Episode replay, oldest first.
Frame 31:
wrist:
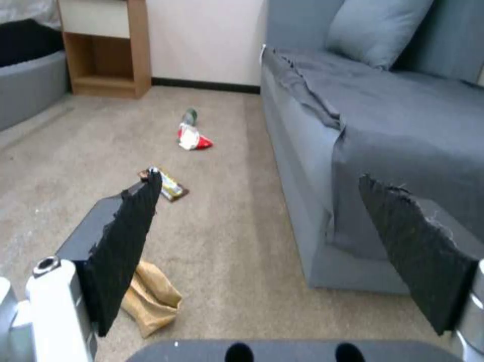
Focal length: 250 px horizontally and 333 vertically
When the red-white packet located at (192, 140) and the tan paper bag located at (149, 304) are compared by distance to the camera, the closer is the tan paper bag.
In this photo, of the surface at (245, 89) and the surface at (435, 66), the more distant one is the surface at (245, 89).
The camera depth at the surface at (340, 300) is 576 mm.
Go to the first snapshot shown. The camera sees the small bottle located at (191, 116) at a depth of 1261 mm.
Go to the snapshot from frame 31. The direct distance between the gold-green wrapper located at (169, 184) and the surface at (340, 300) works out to 599 mm.
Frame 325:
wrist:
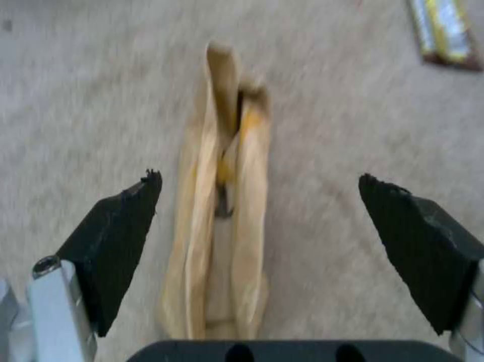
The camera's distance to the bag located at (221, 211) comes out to 191 mm.
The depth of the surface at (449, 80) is 293 mm.
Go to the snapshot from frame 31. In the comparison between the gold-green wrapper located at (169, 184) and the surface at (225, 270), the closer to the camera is the surface at (225, 270).
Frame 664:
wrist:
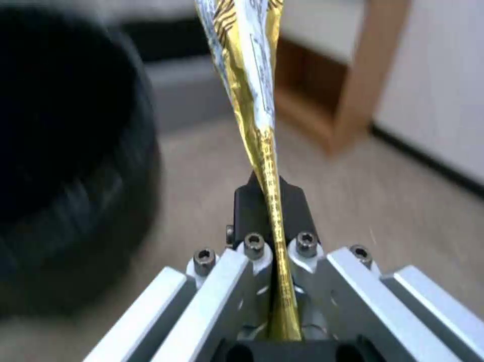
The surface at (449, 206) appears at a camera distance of 697 mm.
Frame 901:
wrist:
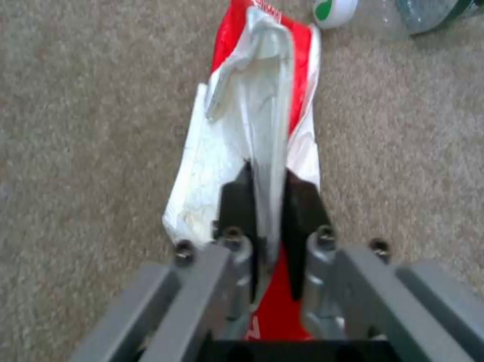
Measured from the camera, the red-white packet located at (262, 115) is 120 mm away.
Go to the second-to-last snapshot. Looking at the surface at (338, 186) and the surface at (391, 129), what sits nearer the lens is the surface at (338, 186).
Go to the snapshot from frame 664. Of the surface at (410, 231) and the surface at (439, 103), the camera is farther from the surface at (439, 103).
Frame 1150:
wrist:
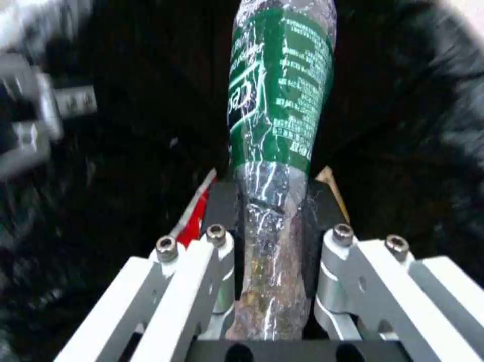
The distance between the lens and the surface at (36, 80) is 135 mm.
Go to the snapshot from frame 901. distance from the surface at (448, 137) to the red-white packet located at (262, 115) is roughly 153 mm
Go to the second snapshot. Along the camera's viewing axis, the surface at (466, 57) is 310 mm out.
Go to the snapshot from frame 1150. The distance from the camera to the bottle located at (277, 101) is 108 mm.
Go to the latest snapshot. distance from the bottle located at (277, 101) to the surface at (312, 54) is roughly 24 mm
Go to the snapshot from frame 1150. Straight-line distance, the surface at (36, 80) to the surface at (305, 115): 147 mm.
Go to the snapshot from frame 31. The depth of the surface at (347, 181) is 432 mm.
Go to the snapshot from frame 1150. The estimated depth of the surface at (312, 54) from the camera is 111 mm.
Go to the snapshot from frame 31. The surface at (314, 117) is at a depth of 549 mm.
